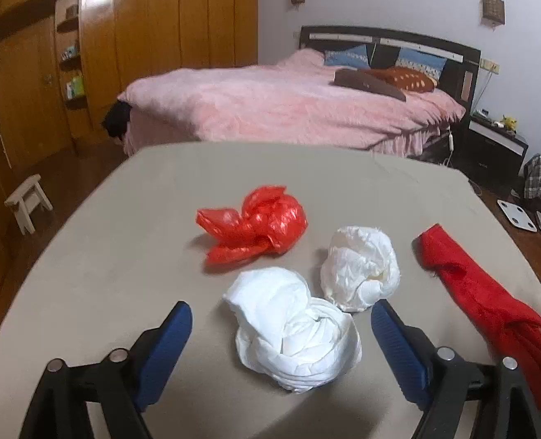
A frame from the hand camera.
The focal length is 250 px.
[request] Depth estimate for the red plastic bag at [256, 229], please.
A) 1684 mm
B) 386 mm
C) 185 mm
D) 806 mm
[reply] C
[request] Please determine whether the beige table at [96, 261] is closer to the camera than the crumpled white wad at [298, 340].
A) No
B) Yes
[reply] A
[request] What's the distance to the red cloth at [487, 307] from the camera position?
A) 139 mm
B) 81 mm
[reply] A
[request] Please give distance of the red cloth at [487, 307] from the crumpled white wad at [298, 340].
A) 278 mm
B) 59 mm
C) 166 mm
D) 99 mm
[reply] C
